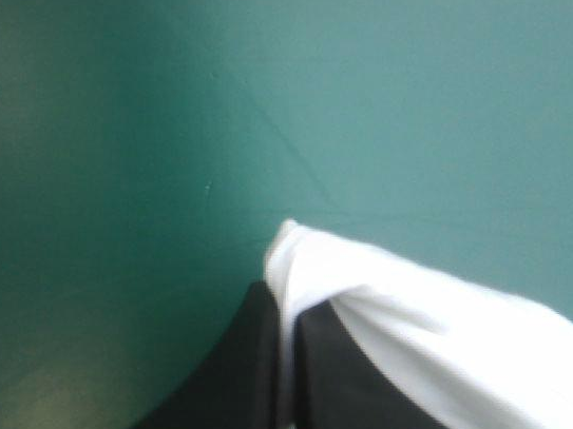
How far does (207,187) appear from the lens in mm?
202

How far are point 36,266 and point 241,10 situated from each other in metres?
0.129

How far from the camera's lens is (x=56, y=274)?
19.7cm

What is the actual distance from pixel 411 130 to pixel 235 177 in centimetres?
7.2

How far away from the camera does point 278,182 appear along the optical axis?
202 mm

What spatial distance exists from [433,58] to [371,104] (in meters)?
0.032

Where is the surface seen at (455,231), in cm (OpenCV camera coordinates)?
(6.4, 0.6, 20.0)

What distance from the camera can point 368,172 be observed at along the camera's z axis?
0.203m

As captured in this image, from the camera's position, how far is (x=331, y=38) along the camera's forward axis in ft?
0.692

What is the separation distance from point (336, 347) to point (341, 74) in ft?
0.474

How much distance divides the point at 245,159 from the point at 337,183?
37mm

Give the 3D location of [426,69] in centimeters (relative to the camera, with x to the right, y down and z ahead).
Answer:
(5.7, -5.9, 20.9)

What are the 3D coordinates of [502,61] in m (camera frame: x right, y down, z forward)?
(0.087, -0.062, 0.209)

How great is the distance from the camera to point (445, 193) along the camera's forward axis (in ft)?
0.662

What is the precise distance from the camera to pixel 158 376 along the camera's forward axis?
0.192 meters

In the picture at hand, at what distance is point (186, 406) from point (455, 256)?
0.148 m

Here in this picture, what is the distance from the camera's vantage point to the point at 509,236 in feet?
0.654

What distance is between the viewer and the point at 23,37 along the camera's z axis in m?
0.210
